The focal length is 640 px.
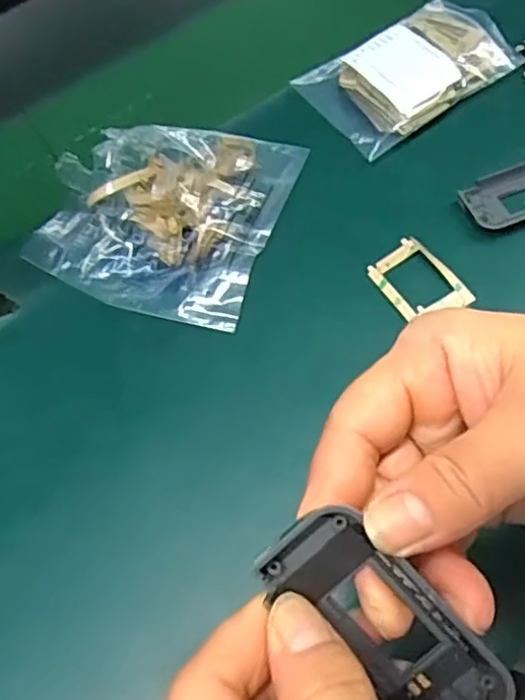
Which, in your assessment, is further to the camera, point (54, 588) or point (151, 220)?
point (151, 220)

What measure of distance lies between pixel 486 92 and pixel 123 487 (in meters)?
0.340

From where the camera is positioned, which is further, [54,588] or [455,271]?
[455,271]

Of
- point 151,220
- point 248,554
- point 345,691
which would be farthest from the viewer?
point 151,220

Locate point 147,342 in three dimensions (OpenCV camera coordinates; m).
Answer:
(-0.065, -0.004, 0.360)

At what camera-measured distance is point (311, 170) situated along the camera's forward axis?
0.415m

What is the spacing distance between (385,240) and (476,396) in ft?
0.690

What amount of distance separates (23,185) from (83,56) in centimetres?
20.9

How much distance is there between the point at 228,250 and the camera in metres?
0.375

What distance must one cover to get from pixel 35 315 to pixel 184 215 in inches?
4.22

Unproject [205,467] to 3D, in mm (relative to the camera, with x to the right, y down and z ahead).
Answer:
(-29, 61, 329)

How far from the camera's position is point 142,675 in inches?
11.44

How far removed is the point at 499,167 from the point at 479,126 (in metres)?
0.037

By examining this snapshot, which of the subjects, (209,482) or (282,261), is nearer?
(209,482)

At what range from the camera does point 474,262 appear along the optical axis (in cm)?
36.5

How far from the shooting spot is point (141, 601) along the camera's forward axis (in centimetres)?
30.5

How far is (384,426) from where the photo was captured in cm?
19.0

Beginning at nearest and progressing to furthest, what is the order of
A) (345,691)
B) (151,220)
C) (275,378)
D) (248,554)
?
(345,691) → (248,554) → (275,378) → (151,220)

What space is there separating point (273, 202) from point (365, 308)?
92 millimetres

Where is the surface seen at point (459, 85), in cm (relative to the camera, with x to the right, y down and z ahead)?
(12.9, -17.3, 41.7)

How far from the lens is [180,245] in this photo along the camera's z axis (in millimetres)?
385

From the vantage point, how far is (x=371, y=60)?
431 mm

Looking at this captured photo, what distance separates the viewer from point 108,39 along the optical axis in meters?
0.616
